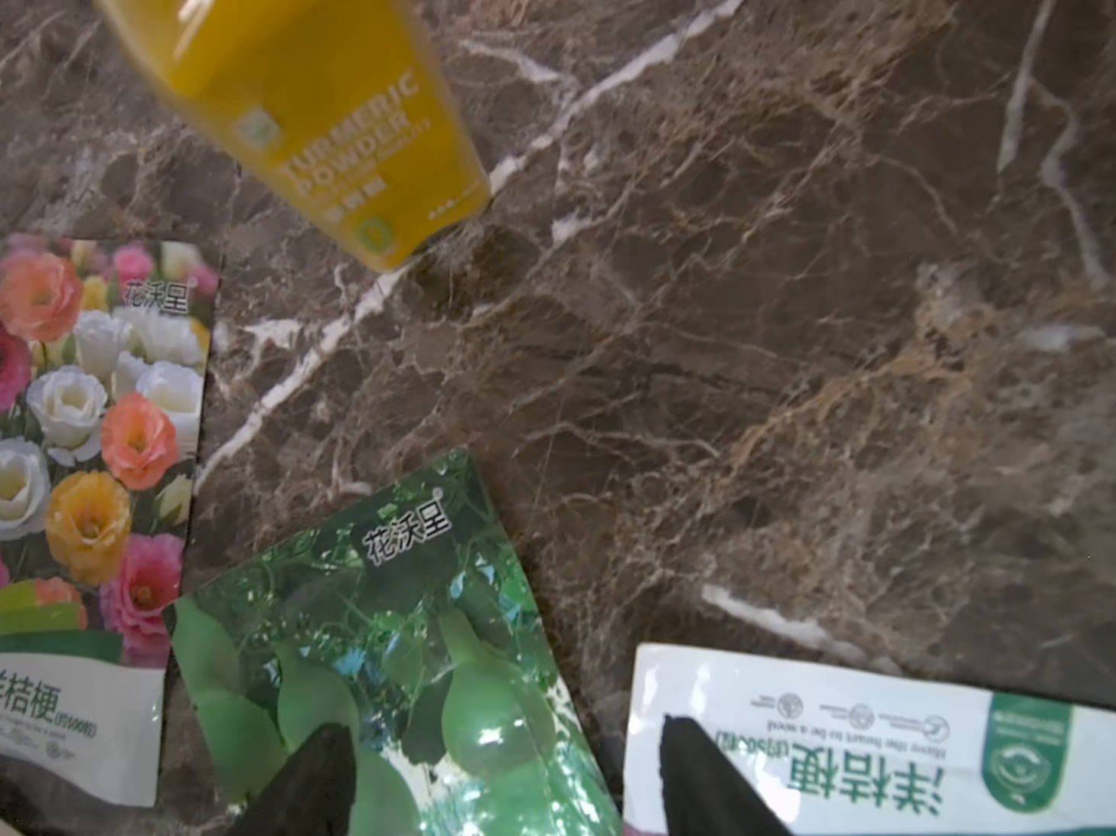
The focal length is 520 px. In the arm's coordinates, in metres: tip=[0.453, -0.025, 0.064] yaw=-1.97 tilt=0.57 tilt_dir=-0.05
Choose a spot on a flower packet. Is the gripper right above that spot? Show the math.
Flower packet: pixel (45, 571)
Spot straight below the gripper: (542, 667)
Gap right in the picture: about -0.178 m
Gap up in the picture: about 0.017 m
Picture right, in the arm's axes = (cos(yaw), sin(yaw)) = (cos(-1.97), sin(-1.97)) = (-0.389, -0.921)
Picture up, in the arm's axes = (-sin(yaw), cos(yaw)) = (0.921, -0.389)
Move = gap right * picture right + gap up * picture up = -0.178 * (-0.389, -0.921) + 0.017 * (0.921, -0.389) = (0.085, 0.157) m
Target = tip + move = (0.453, -0.025) + (0.085, 0.157) = (0.538, 0.132) m
Distance to move = sqrt(0.085^2 + 0.157^2) = 0.179 m
Lined up (within 0.02 m)? 0.179 >= 0.02, so no
